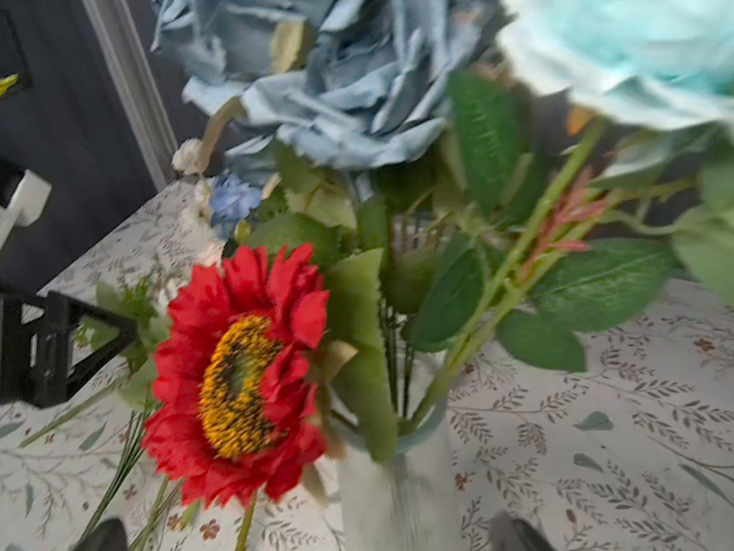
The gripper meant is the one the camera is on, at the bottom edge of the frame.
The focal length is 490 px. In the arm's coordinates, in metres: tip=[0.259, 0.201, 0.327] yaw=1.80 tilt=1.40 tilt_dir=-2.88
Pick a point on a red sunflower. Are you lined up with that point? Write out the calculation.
Red sunflower: at (231, 435)
Going straight down, the gripper lands: below the picture
Offset right in the picture ~ -0.042 m
Offset up in the picture ~ 0.065 m
Picture right, in the arm's axes = (cos(yaw), sin(yaw)) = (cos(1.80), sin(1.80)) = (-0.227, 0.974)
Picture up, in the arm's axes = (-sin(yaw), cos(yaw)) = (-0.974, -0.227)
Move = offset right * picture right + offset up * picture up = -0.042 * (-0.227, 0.974) + 0.065 * (-0.974, -0.227) = (-0.054, -0.056) m
Goal = tip + move = (0.259, 0.201) + (-0.054, -0.056) = (0.205, 0.145) m
Distance to move = sqrt((-0.054)**2 + (-0.056)**2) = 0.078 m
Lined up (within 0.02 m)? 0.078 >= 0.02, so no
